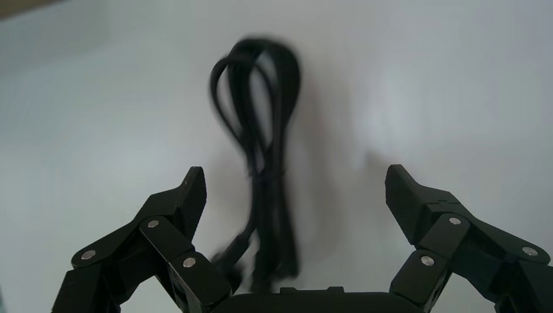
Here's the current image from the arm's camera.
camera depth of pixel (375, 221):
20 cm
camera depth of pixel (117, 171):
22 cm
camera depth of pixel (28, 282):
24 cm
camera depth of pixel (487, 75):
19 cm
camera depth of pixel (51, 120):
22 cm
camera depth of pixel (46, 188):
22 cm
depth at pixel (443, 134):
19 cm
